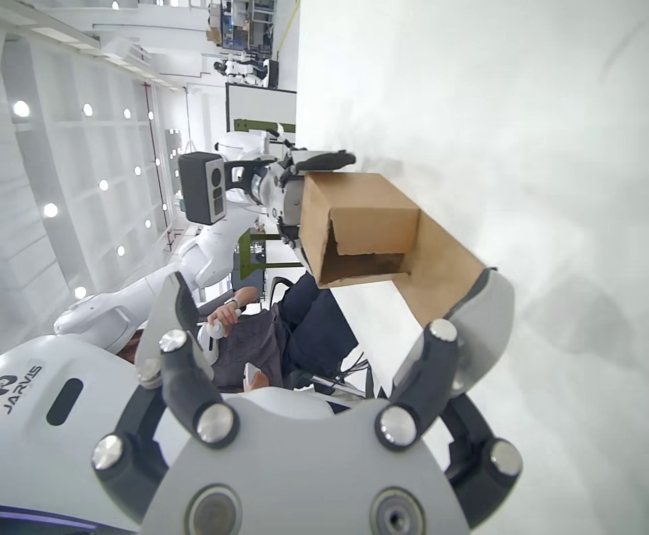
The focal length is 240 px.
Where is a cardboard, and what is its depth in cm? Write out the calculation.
Pixel: (361, 231)
Edge pixels: (343, 285), (413, 202)
Span in the image = sqrt((413 - 343)**2 + (285 - 202)**2) = 109 px
Physical span ~ 9.5 cm
Distance = focal length * physical span / span in the image = 240 * 9.5 / 109 = 20.9 cm
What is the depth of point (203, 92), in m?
5.875
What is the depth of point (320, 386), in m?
0.903
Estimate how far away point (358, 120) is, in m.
0.293
